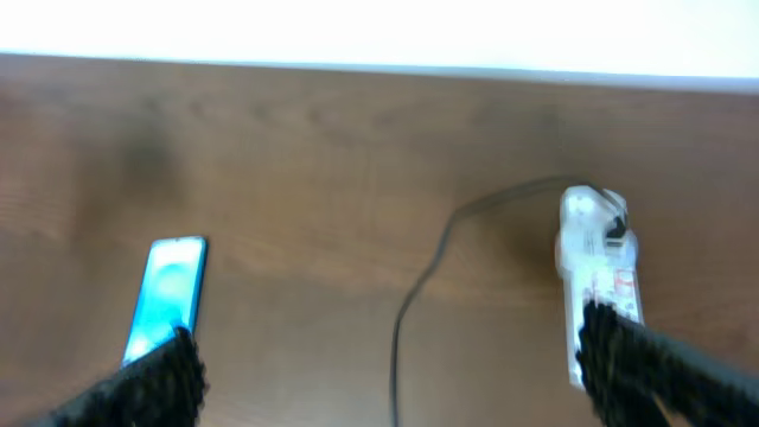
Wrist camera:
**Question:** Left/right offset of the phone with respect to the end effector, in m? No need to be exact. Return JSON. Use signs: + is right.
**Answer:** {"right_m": -0.25}

